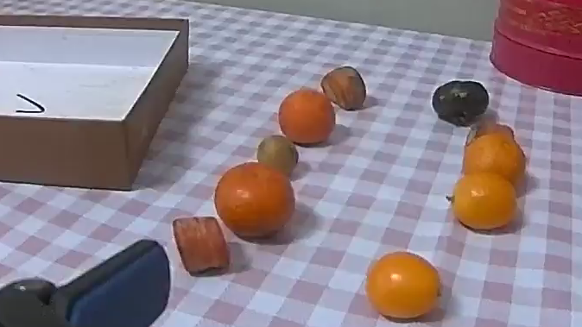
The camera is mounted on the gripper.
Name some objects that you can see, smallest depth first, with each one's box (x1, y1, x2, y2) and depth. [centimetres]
- orange fruit: [365, 251, 440, 320]; 27.1 cm
- brown nut: [172, 217, 230, 276]; 29.0 cm
- orange fruit: [214, 161, 295, 239]; 31.5 cm
- orange fruit: [452, 172, 516, 230]; 34.2 cm
- orange fruit: [463, 133, 527, 184]; 37.8 cm
- brown nut: [256, 135, 299, 176]; 38.1 cm
- orange fruit: [278, 88, 336, 146]; 42.5 cm
- small green fruit: [432, 80, 490, 126]; 47.2 cm
- brown nut: [320, 66, 367, 111]; 48.6 cm

